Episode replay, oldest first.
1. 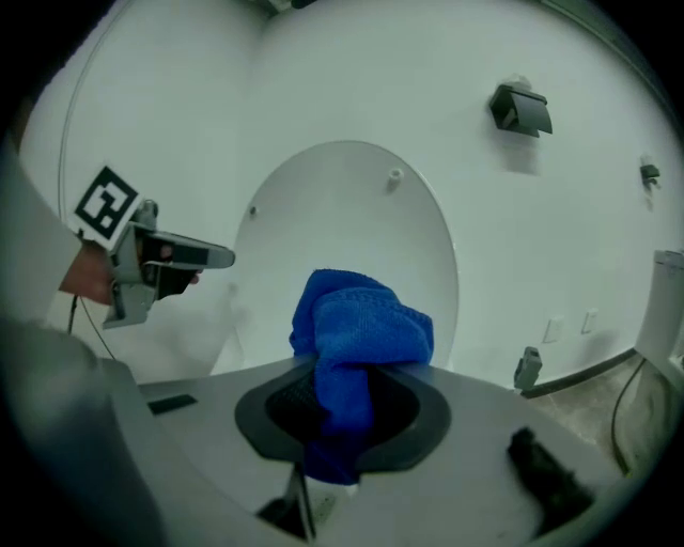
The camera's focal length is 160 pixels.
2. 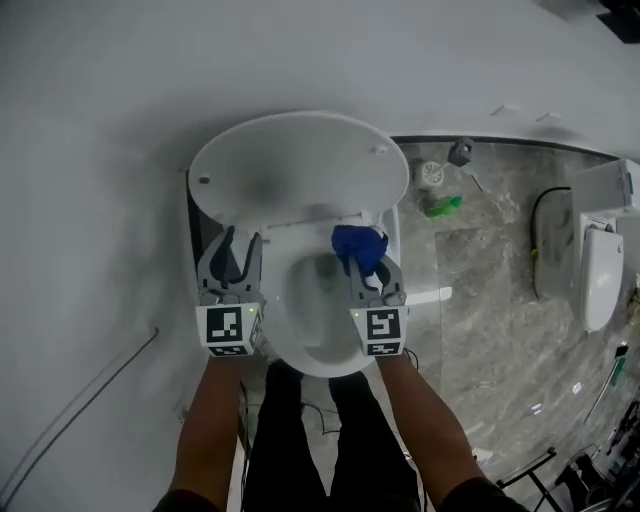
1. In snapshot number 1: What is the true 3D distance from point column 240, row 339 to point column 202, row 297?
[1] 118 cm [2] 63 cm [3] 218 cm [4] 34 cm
[4]
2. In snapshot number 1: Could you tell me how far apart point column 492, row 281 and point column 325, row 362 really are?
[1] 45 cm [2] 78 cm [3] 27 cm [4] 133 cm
[1]
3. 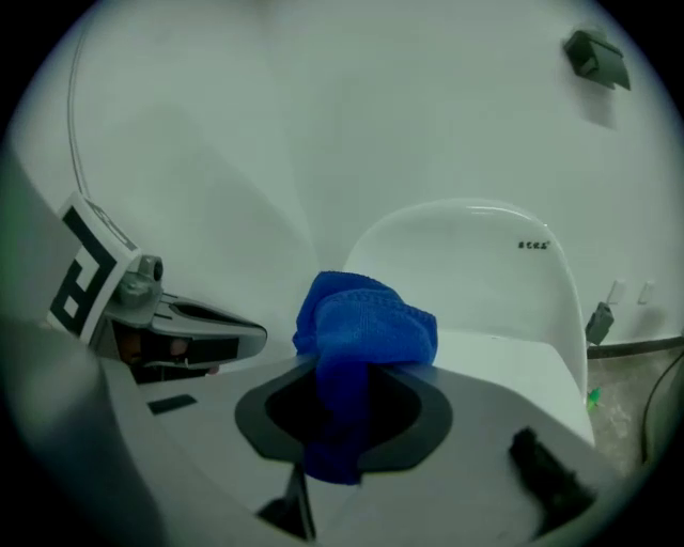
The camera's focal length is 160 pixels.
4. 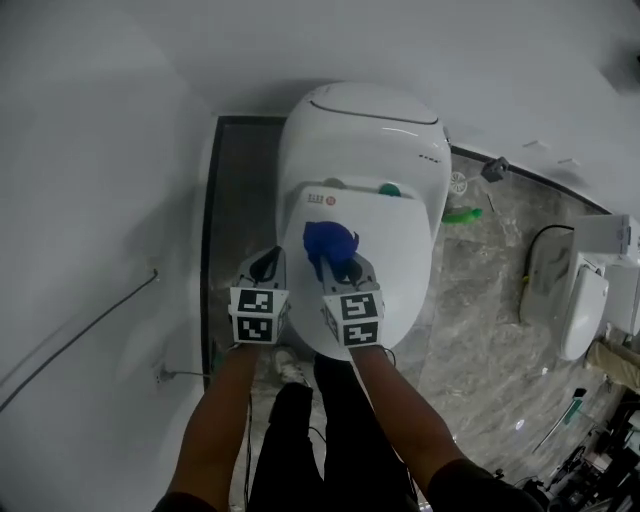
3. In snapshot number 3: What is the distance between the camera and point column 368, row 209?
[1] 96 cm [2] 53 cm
[2]
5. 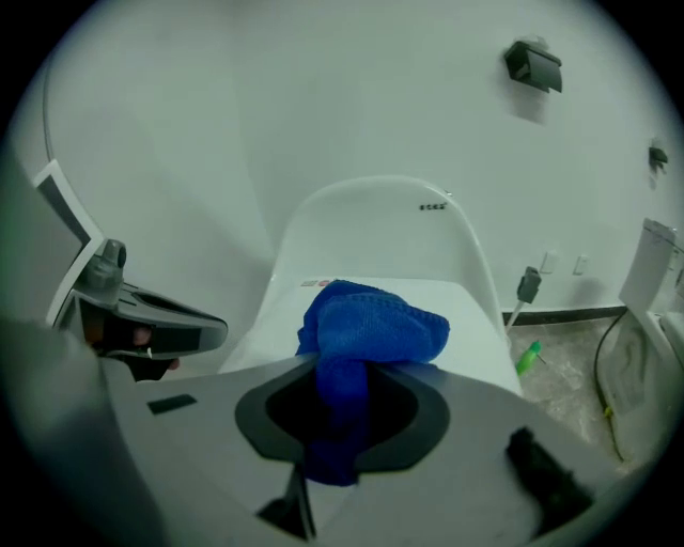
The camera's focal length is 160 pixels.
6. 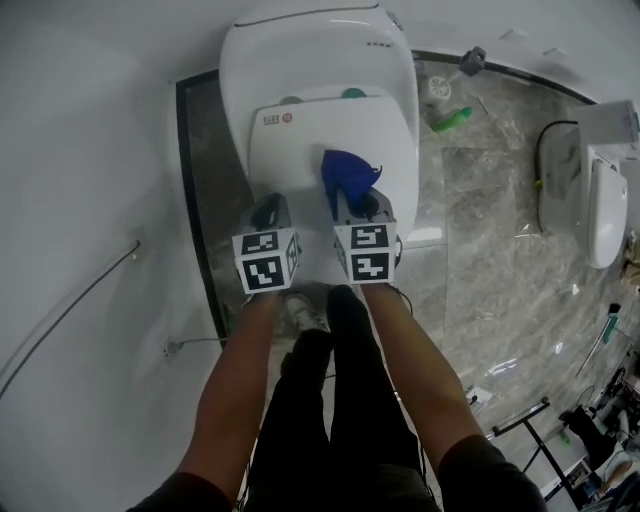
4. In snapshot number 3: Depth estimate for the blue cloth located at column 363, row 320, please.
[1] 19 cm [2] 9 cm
[2]
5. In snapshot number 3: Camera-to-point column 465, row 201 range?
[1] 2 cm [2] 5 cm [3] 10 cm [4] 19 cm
[4]
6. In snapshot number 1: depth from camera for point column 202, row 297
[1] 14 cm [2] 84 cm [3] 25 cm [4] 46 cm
[4]
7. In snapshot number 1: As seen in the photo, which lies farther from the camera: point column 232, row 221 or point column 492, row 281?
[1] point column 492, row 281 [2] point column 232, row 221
[2]
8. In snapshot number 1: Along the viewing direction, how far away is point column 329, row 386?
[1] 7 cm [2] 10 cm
[1]
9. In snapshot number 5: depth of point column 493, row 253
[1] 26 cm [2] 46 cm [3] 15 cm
[2]
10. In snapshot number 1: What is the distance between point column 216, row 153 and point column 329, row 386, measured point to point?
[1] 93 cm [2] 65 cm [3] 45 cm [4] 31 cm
[1]
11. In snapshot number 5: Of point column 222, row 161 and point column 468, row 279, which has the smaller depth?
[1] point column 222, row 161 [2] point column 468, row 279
[2]
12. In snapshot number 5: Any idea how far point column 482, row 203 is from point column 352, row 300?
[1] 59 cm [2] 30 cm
[1]
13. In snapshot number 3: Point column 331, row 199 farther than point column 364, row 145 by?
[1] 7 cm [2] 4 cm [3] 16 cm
[3]
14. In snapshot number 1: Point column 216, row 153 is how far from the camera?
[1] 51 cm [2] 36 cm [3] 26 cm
[1]
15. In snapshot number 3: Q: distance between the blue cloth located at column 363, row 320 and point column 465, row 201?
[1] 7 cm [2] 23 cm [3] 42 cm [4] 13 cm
[2]
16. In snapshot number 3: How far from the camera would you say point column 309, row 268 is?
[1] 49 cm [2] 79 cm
[2]
